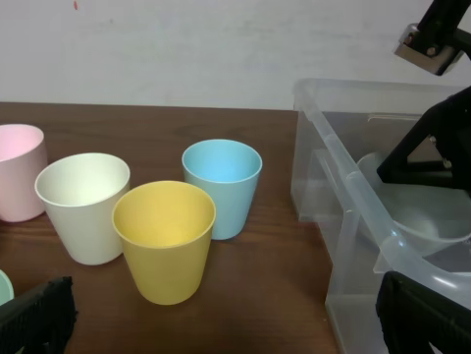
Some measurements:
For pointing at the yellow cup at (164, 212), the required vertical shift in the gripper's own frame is down.
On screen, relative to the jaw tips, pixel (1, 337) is lower.
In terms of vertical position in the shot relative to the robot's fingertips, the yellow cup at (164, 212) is further up.
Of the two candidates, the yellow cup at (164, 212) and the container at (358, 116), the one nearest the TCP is the yellow cup.
